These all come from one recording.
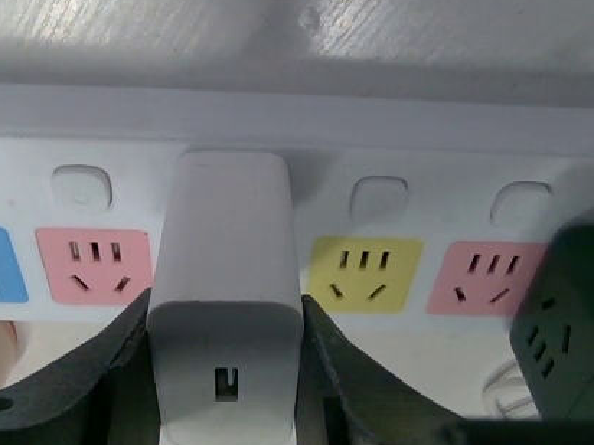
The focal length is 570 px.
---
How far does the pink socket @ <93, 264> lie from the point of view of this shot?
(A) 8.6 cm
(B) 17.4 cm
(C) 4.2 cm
(B)
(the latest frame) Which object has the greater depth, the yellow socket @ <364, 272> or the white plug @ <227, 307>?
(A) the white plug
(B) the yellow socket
(B)
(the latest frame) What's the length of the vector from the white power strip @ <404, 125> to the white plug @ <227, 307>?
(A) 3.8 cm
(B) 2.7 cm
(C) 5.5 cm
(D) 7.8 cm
(D)
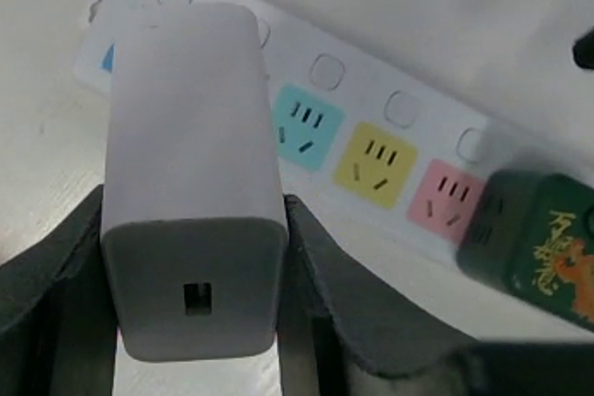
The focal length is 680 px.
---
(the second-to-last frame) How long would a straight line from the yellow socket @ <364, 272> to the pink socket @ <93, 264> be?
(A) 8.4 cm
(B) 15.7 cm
(A)
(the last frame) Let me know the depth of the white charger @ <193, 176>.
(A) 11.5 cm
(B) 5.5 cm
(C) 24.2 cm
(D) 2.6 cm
(A)
